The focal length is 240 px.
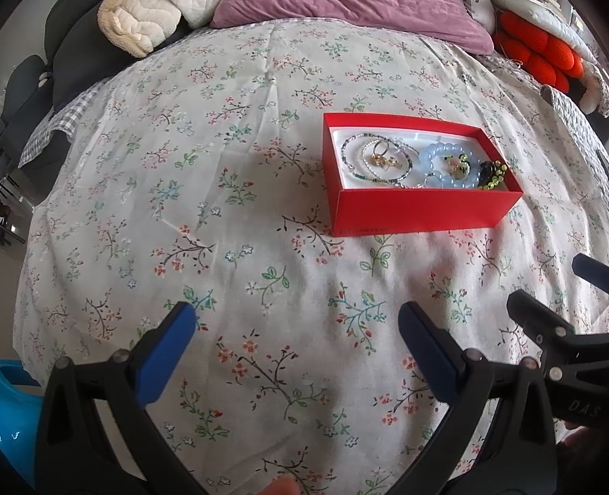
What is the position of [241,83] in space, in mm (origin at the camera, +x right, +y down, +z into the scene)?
(-93, -247, 294)

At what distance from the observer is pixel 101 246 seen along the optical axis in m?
0.197

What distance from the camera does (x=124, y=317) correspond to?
0.161 meters

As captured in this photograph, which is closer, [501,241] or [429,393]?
[429,393]

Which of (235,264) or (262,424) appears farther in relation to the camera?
(235,264)

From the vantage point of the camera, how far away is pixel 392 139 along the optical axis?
19.6 cm

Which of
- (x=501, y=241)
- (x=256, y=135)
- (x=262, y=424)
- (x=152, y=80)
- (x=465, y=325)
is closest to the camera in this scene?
(x=262, y=424)

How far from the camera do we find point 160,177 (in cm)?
23.1

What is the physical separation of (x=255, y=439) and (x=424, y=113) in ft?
1.314

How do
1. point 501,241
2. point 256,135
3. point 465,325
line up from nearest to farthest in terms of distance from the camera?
1. point 465,325
2. point 501,241
3. point 256,135

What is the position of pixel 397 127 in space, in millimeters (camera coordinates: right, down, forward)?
(90, -114, 198)

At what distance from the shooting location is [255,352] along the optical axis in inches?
6.21

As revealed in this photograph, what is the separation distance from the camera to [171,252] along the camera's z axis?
19.1cm

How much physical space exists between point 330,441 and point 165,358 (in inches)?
5.01

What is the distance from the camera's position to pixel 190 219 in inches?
8.07

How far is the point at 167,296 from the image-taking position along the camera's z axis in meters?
0.173

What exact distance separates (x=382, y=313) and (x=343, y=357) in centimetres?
4.5

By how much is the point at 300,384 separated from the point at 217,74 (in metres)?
0.439

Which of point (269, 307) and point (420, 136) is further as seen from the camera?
point (420, 136)

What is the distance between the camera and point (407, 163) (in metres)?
0.184

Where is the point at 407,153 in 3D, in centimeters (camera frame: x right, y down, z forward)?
(9.3, -8.3, 19.0)

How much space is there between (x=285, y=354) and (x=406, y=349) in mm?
88

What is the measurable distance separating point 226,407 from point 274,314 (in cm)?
8.1
